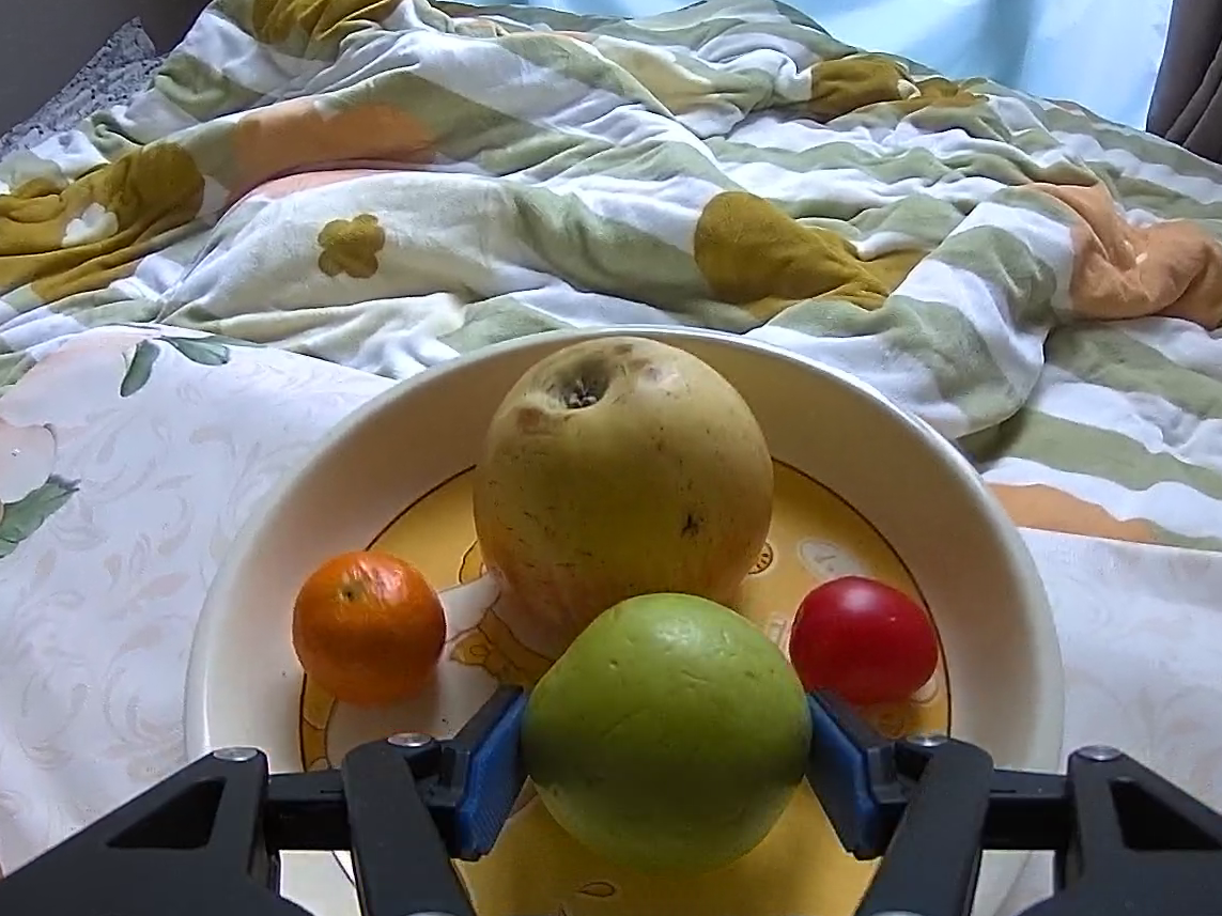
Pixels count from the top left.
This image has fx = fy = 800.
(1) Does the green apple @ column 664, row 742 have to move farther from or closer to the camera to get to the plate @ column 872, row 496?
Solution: farther
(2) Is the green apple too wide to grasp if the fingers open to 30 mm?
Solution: yes
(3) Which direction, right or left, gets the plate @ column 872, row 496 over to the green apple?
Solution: left
